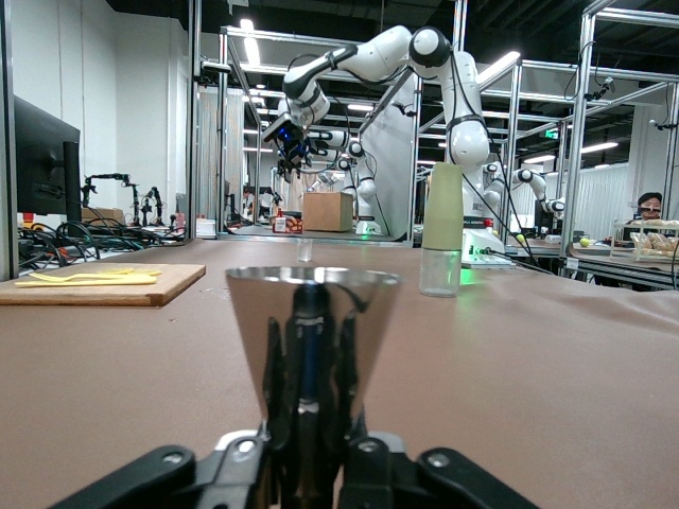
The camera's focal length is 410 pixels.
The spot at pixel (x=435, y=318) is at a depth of 56 centimeters.
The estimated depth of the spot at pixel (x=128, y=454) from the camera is 22 centimeters.
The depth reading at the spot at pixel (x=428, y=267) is 74 centimeters.
